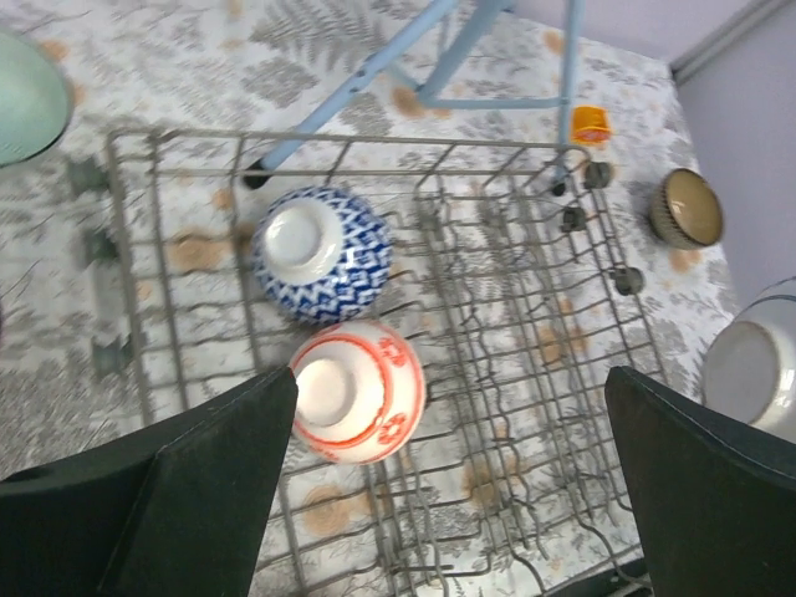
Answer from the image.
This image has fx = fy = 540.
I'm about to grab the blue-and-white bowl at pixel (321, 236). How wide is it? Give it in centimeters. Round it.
10 centimeters

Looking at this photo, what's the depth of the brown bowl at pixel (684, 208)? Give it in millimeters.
Close to 720 millimeters.

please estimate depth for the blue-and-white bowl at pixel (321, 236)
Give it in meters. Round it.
The depth is 0.39 meters.

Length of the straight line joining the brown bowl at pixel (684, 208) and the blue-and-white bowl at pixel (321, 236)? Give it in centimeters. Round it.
Looks like 53 centimeters.

